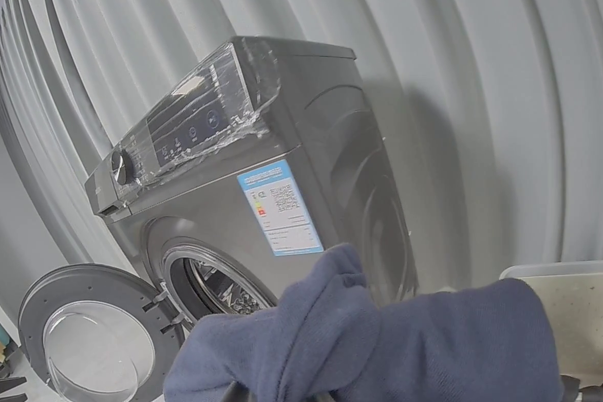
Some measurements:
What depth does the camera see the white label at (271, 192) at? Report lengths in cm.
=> I'd say 28.5 centimetres.
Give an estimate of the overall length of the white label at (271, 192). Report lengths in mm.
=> Somewhere around 109 millimetres.
